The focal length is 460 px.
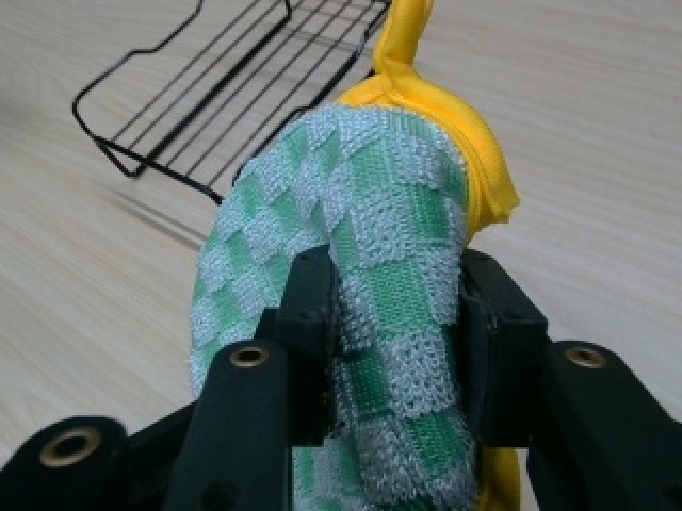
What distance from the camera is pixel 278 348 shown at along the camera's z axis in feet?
0.233

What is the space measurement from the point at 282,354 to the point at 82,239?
0.293 meters

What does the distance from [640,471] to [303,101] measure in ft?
1.069

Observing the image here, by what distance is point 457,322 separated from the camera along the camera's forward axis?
8.2cm

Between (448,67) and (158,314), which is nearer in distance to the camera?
(158,314)

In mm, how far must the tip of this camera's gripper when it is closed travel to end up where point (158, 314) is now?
200

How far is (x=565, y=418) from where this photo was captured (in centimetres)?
6.0

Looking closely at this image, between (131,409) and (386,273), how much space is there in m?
0.217

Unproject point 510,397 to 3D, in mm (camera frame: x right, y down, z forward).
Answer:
(27, 22, 73)

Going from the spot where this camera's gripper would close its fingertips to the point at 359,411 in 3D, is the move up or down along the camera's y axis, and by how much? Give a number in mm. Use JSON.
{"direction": "down", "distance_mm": 21}

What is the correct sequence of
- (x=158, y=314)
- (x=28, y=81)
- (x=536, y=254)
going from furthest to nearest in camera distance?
(x=28, y=81) > (x=158, y=314) > (x=536, y=254)

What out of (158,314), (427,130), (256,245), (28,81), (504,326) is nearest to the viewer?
(504,326)

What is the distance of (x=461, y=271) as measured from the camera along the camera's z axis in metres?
0.090

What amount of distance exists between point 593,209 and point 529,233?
0.038 meters

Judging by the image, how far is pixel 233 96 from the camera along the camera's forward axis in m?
0.355

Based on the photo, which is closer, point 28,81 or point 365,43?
point 365,43

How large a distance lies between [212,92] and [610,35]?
293 millimetres

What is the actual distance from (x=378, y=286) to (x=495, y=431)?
0.100 ft

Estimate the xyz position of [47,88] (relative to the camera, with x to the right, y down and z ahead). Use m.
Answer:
(-0.256, -0.146, 0.406)

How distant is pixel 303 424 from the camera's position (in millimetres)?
75

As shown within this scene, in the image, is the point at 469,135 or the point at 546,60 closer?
the point at 469,135

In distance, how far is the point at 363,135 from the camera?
9.1 centimetres

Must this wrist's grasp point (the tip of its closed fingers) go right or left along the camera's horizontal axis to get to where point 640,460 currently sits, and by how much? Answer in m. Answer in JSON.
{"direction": "right", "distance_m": 0.022}

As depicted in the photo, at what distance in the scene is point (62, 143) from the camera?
14.39 inches

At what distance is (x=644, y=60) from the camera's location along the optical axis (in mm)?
299

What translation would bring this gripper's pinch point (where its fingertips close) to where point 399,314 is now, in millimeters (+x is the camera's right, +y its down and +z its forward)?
(-1, 4, -33)

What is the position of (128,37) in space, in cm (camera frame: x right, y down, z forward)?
(-19.3, -20.0, 42.4)
